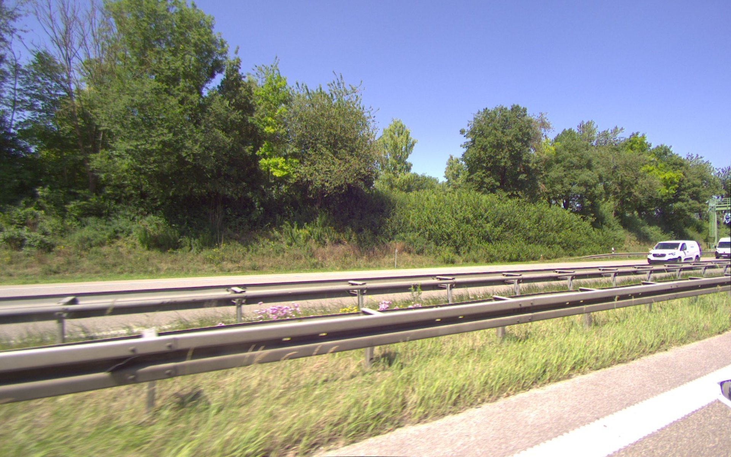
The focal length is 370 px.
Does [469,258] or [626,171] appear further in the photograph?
[626,171]

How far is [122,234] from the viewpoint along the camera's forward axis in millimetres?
22935

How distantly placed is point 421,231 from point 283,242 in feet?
42.5

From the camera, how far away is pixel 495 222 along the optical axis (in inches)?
1500

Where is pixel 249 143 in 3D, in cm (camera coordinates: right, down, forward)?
(-909, -646, 2864)

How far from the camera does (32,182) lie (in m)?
23.4

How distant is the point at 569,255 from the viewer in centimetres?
3765

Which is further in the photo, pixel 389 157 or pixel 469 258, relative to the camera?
pixel 389 157

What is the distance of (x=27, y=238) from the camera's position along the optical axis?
20009mm

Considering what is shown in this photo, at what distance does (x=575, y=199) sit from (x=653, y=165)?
21705 millimetres

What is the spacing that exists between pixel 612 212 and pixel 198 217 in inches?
2315

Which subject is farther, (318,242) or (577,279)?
(318,242)

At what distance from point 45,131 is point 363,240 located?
71.7 feet

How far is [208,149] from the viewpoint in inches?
932

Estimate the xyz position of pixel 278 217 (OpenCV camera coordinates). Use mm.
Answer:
(-7119, -1071, 29758)

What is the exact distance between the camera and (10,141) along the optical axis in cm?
2376

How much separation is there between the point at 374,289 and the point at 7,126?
2758cm

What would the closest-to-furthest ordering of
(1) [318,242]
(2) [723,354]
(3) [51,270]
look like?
(2) [723,354]
(3) [51,270]
(1) [318,242]

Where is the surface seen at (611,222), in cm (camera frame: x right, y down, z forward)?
(3571, -124, 5511)

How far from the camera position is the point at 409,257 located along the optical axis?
31.2 m

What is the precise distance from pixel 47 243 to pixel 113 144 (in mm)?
6949

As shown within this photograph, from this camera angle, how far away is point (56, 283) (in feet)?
47.9

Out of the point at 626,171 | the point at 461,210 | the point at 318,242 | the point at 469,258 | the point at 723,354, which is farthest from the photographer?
the point at 626,171
